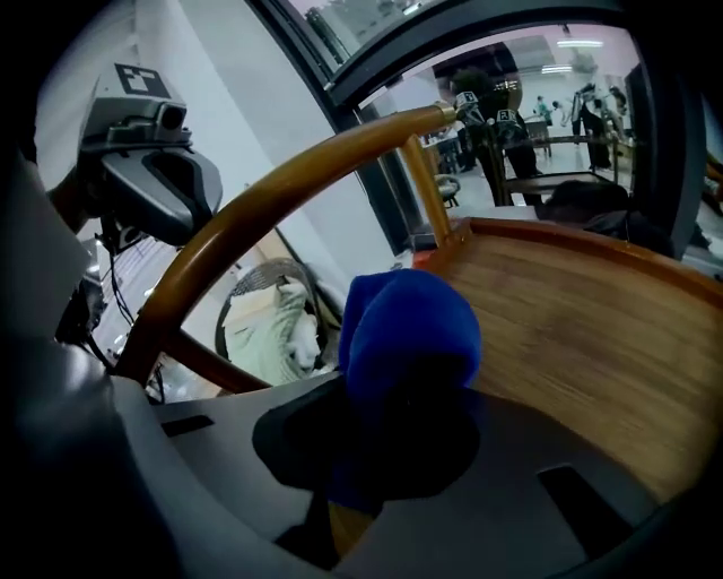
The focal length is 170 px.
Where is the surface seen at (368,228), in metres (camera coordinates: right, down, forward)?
(-0.001, -0.226, 0.628)

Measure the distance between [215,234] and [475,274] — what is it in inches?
7.33

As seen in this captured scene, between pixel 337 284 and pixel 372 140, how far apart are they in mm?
652

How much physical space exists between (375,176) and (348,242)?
27.5cm

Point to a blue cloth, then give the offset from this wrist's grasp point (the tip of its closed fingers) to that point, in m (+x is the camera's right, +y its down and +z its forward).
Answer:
(409,329), offset (0.026, -0.033, -0.027)

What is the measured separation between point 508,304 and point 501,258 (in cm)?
5.1

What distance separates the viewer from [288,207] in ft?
0.291

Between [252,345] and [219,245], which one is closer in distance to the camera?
[219,245]

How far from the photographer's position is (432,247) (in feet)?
2.124

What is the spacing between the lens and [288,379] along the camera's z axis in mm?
396

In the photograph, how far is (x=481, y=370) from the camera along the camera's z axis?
0.087 metres

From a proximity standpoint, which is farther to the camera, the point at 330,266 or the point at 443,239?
the point at 330,266

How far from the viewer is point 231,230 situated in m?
0.072

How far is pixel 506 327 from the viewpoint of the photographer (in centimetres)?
9.4

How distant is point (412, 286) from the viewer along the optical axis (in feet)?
0.302

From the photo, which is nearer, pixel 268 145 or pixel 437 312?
pixel 437 312

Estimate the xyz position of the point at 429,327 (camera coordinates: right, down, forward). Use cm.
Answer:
(2.9, 1.9, 7.8)

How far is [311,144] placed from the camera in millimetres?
405
